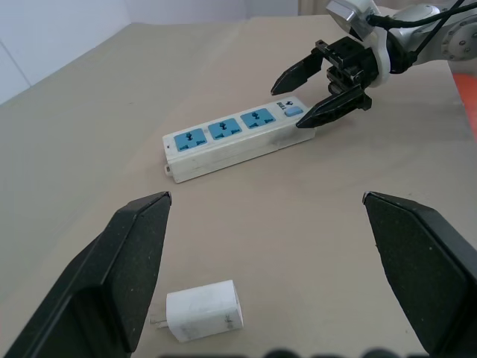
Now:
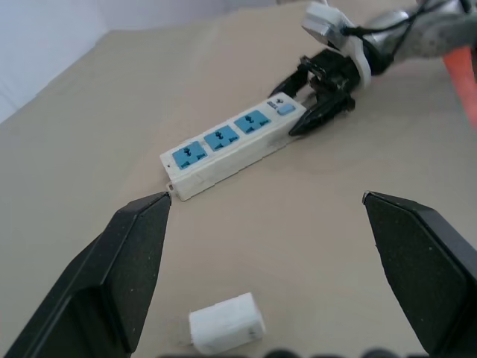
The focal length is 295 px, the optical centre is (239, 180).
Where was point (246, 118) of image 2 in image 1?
[252, 114]
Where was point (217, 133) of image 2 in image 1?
[221, 124]
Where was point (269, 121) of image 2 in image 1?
[274, 119]
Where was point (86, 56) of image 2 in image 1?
[105, 44]
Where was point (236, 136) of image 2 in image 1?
[239, 129]
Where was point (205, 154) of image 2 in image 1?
[205, 141]
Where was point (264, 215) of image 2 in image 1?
[257, 209]
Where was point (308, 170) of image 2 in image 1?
[307, 170]
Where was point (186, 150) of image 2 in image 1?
[188, 135]
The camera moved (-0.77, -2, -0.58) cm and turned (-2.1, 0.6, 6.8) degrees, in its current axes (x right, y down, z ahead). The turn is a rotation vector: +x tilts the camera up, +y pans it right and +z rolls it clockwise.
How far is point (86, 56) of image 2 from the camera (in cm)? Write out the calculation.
Match in image 1: (105, 44)
Lens distortion: small
With the camera's turn undone = (105, 44) rotated by (2.1, -0.6, -6.8) degrees = (83, 47)
Shift in y = 47 - 56 = -9 px, too small to triangulate
Depth by eye: about 85.3 cm
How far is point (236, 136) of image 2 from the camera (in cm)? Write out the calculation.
Match in image 1: (239, 129)
Lens distortion: small
With the camera's turn undone = (239, 129) rotated by (2.1, -0.6, -6.8) degrees = (229, 118)
Shift in y = 118 - 136 = -18 px
Pixels from centre = 118 - 180 = -62 px
Depth = (focal length * move down - pixels from centre * move ahead) / shift = (295 * (-2) - (-62) * (-0.58)) / (-18) = (-590 - 35.96) / (-18) = -625.96 / (-18) = 34.8 cm
